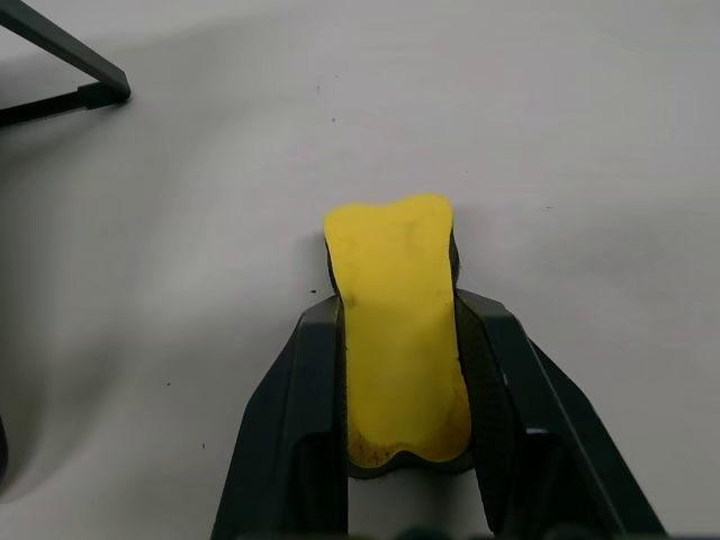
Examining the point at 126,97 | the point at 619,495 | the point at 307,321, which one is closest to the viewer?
the point at 619,495

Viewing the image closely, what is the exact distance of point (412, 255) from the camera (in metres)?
0.102

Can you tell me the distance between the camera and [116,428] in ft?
0.322

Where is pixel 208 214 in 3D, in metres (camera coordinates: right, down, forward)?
(-0.043, -0.016, 0.130)

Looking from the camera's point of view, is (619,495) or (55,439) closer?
(619,495)

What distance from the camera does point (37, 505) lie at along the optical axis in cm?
9.1

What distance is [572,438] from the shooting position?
0.061m

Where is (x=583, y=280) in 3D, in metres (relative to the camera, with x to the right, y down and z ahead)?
(0.057, 0.003, 0.111)

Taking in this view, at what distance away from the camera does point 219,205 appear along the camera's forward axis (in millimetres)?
131

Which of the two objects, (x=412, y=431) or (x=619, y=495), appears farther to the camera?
(x=412, y=431)

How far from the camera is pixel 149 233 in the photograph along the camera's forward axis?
128 millimetres

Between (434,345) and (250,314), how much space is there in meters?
0.049

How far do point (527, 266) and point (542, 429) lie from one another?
6.0 centimetres

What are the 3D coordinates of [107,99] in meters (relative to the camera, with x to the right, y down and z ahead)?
(-0.089, -0.061, 0.159)

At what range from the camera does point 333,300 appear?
0.314ft

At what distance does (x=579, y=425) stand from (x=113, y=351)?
102 mm

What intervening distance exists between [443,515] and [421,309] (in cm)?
4.3

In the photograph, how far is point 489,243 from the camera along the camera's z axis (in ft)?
0.386

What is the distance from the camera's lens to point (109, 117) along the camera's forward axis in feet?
0.520

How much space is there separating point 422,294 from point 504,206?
0.044m

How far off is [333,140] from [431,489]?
104 mm

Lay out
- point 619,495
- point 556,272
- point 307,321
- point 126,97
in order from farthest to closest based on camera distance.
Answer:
point 126,97
point 556,272
point 307,321
point 619,495

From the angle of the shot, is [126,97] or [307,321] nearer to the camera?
[307,321]
